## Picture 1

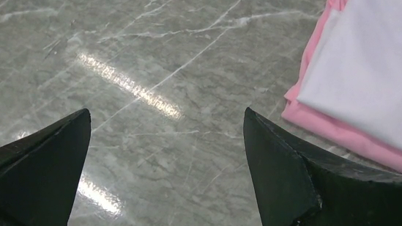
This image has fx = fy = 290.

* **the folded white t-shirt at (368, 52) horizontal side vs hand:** right
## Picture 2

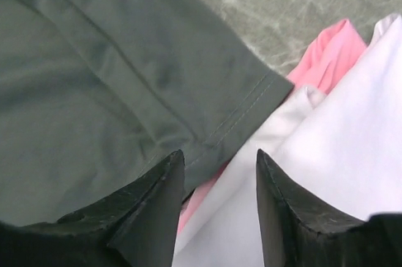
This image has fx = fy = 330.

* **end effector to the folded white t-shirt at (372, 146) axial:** 0.03 meters
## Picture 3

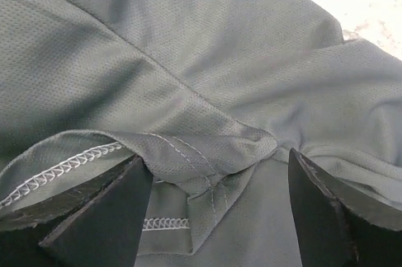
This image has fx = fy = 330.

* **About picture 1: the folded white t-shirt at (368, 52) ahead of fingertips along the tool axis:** 0.15 meters
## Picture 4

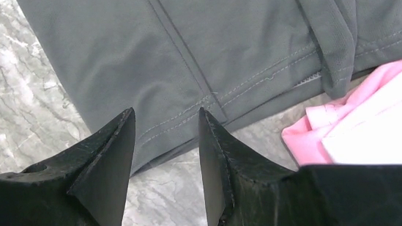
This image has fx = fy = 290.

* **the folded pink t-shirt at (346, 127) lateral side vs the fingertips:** right
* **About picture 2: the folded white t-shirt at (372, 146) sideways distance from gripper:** right by 0.09 meters
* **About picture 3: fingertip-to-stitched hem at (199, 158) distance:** 0.01 meters
